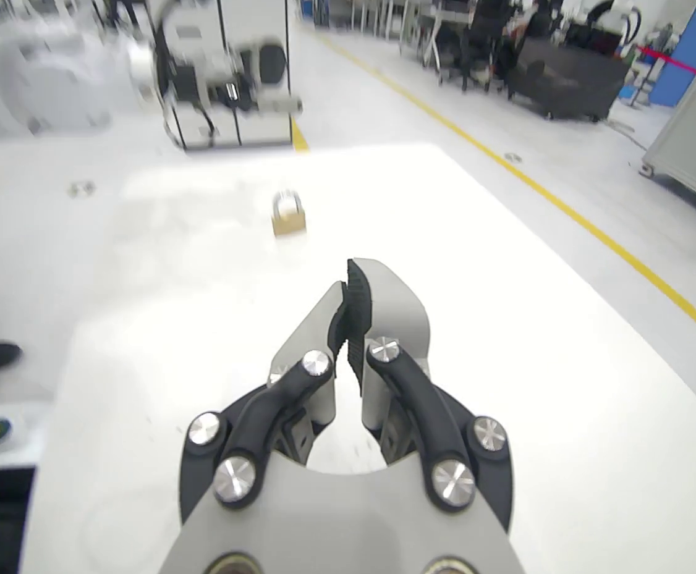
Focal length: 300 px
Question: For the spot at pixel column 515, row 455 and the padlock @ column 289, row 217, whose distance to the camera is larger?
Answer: padlock @ column 289, row 217

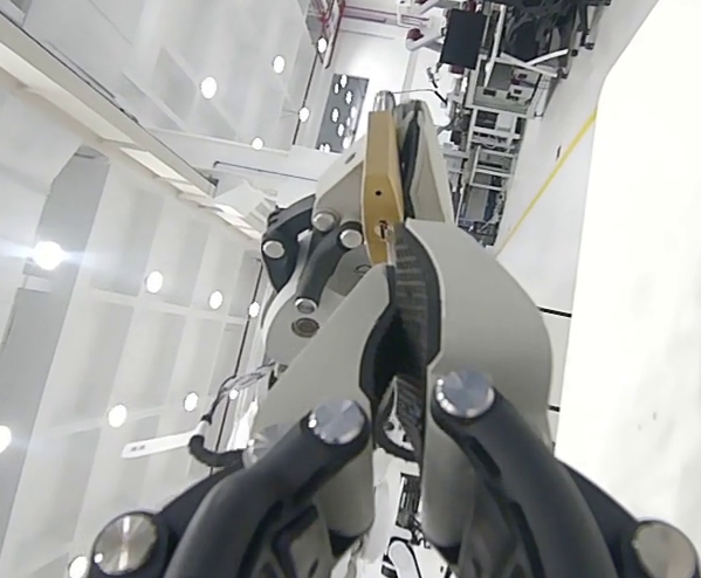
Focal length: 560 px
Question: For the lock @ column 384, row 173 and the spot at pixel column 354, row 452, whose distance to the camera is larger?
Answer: lock @ column 384, row 173

